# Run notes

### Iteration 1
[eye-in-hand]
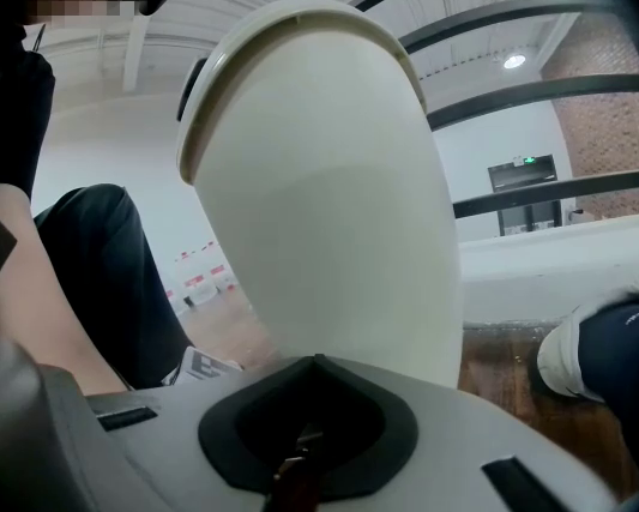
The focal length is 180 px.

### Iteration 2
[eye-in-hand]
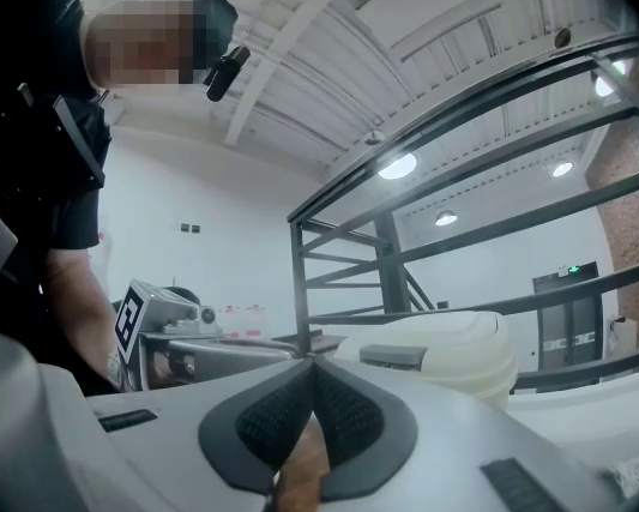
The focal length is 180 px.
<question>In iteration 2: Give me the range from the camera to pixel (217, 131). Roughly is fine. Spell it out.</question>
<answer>Two hundred fifty-six centimetres.</answer>
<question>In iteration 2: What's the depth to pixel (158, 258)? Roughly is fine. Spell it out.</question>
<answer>One hundred seventy-three centimetres.</answer>
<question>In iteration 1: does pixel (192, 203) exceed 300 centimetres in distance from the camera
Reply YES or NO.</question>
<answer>NO.</answer>
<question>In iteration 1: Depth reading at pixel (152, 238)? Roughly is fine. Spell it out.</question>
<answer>One hundred sixty-three centimetres.</answer>
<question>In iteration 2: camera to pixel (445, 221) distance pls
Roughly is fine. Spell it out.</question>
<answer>Four hundred twenty-one centimetres.</answer>
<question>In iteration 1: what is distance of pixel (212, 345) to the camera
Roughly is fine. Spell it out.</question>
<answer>Seventy centimetres.</answer>
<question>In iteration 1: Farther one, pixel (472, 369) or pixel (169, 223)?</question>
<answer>Pixel (169, 223).</answer>
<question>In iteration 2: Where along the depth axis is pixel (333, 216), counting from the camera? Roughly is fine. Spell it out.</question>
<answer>Three hundred sixty-seven centimetres.</answer>
